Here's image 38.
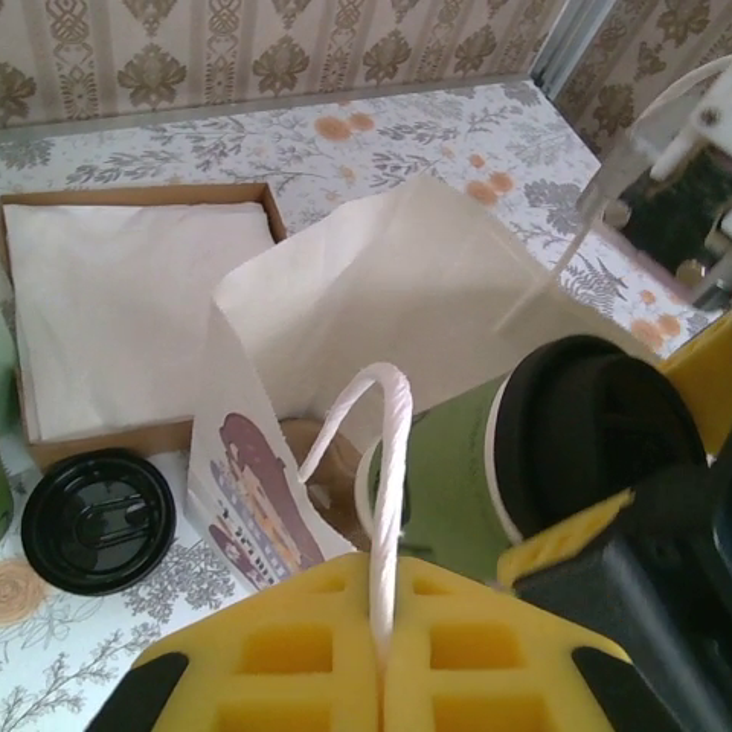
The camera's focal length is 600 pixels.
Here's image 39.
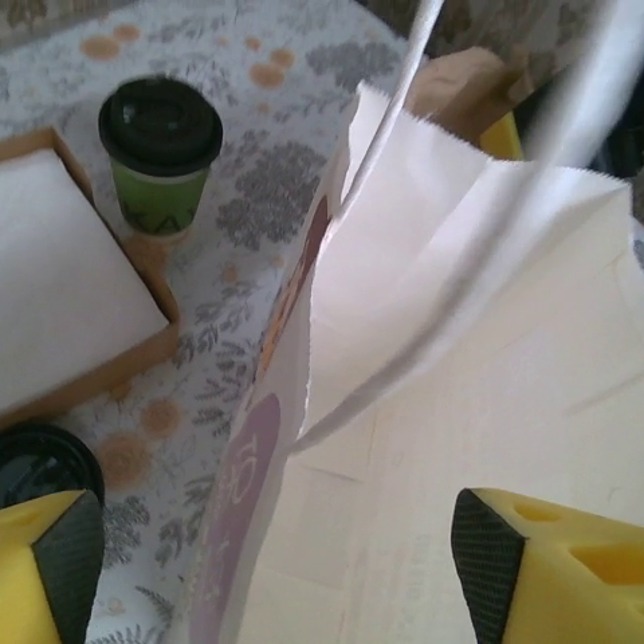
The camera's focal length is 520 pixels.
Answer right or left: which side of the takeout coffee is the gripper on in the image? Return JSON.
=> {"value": "right"}
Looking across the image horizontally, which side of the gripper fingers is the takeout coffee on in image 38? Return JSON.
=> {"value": "right"}
